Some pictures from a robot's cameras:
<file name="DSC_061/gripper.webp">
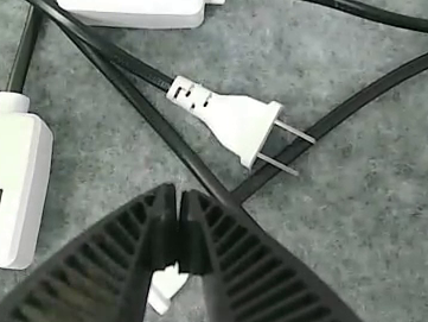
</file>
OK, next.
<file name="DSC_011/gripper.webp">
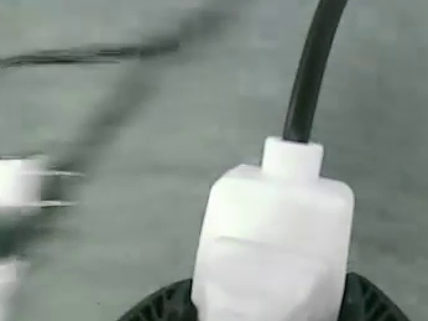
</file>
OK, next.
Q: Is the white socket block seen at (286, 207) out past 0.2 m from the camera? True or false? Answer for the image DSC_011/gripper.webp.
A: false
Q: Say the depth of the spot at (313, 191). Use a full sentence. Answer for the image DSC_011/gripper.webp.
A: In camera coordinates, the spot at (313, 191) has a depth of 0.120 m.
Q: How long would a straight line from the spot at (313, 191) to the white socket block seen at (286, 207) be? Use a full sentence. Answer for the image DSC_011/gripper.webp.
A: In the real scene, the spot at (313, 191) and the white socket block seen at (286, 207) are separated by 0.007 m, point to point.
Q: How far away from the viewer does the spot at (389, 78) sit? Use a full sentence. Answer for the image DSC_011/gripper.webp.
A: From where the picture was taken, the spot at (389, 78) is about 0.247 m away.
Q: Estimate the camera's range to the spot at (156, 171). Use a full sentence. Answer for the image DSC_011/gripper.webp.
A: The spot at (156, 171) sits 0.243 m from the camera.
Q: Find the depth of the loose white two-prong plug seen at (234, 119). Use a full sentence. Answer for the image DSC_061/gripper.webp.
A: The camera is separated from the loose white two-prong plug seen at (234, 119) by 0.180 m.
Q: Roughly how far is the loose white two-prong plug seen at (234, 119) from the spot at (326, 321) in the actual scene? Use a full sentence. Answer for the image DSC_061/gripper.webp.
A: As the crow flies, the loose white two-prong plug seen at (234, 119) to the spot at (326, 321) is 0.099 m.
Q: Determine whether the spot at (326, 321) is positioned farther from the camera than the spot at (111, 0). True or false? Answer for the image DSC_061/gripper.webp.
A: false
